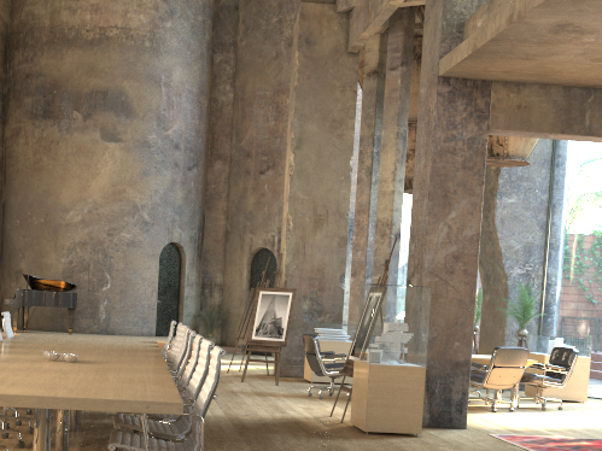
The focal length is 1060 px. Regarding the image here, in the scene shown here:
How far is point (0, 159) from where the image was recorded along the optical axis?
26.0 meters

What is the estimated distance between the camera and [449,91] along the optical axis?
12052mm

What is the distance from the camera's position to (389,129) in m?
18.3

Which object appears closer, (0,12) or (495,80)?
(495,80)

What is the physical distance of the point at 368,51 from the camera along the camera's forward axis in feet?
66.5

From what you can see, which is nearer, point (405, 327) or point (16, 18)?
point (16, 18)

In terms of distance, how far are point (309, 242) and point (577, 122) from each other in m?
7.27

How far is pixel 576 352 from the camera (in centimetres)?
1515

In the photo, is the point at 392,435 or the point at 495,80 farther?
the point at 495,80

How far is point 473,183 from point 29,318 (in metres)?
15.4

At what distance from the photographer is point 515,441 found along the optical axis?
1086 cm

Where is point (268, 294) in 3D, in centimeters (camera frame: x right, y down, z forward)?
(-52, 112, 1713)

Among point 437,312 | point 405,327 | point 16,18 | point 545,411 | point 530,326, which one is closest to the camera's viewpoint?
point 437,312

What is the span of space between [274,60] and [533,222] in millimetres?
9434

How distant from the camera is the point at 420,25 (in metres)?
20.0

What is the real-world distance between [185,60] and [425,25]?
13.9 m

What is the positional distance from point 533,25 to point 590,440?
445 centimetres

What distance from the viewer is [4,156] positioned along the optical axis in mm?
26133

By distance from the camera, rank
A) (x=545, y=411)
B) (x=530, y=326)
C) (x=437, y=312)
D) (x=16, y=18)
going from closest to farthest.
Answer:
(x=437, y=312)
(x=545, y=411)
(x=530, y=326)
(x=16, y=18)

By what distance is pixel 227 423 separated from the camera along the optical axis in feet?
35.9

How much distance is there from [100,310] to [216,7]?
8.26 meters

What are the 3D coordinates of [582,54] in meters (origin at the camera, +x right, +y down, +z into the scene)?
(2.70, -1.61, 10.83)

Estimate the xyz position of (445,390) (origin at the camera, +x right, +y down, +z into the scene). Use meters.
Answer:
(1.61, 1.84, 11.84)
